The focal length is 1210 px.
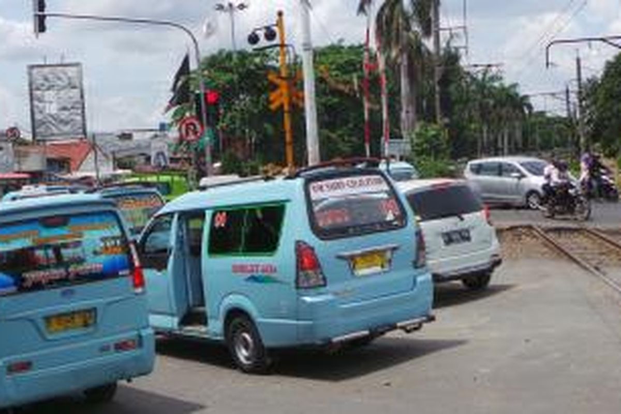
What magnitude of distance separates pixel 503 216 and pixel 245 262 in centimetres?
2202

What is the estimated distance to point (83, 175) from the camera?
78688 mm

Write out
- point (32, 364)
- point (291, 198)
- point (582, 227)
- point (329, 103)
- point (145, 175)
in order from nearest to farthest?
point (32, 364) < point (291, 198) < point (582, 227) < point (145, 175) < point (329, 103)

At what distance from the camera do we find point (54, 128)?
234 feet

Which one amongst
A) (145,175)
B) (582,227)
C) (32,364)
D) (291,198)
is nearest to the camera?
(32,364)

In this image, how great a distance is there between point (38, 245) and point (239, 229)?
8.96 feet

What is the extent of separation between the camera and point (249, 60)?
6838 centimetres

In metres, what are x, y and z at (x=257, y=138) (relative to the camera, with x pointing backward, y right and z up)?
(-68.12, -2.98, 3.82)

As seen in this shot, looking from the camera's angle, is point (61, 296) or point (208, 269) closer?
point (61, 296)

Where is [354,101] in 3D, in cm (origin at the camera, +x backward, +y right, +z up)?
(-7512, 274, 656)

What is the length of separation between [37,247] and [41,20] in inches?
893

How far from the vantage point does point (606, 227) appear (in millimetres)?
26469

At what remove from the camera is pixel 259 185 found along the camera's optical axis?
11.4 metres

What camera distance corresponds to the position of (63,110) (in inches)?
2776

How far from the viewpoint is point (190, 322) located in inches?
491

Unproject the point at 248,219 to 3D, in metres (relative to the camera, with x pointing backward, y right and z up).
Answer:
(-11.40, -0.58, -0.12)

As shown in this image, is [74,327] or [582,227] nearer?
[74,327]

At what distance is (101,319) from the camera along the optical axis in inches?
371

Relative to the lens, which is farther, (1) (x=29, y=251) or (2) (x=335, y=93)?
(2) (x=335, y=93)

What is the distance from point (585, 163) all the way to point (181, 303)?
27.0 m

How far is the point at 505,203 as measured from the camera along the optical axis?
119 ft

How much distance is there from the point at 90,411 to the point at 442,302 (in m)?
6.62

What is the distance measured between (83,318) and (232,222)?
8.53 ft
